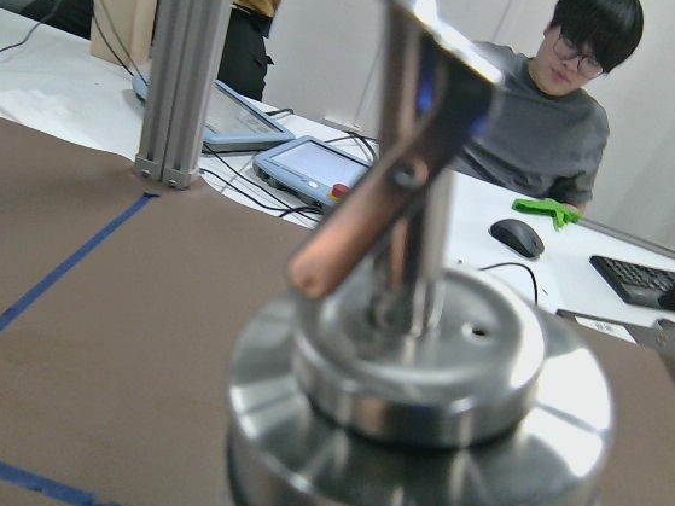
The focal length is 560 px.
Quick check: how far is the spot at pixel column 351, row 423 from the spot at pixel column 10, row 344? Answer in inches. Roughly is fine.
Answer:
14
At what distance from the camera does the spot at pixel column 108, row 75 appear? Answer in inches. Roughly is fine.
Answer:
46
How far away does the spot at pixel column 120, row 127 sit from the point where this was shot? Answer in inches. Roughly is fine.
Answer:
38
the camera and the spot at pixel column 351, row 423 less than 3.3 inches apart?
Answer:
No.
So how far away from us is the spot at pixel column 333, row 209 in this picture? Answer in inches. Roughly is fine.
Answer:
5
